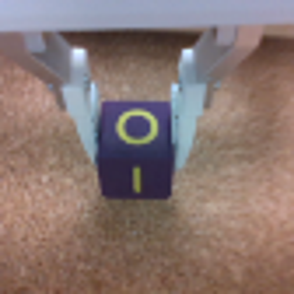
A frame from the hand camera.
- the small dark purple cube block at (134,159), width
[inches]
- 1.3 in
- how long is the small dark purple cube block at (134,159) actually, not in the image
[inches]
- 2.0 in
- Estimate the distance from the camera to the small dark purple cube block at (134,159). [inches]
- 7.0 in
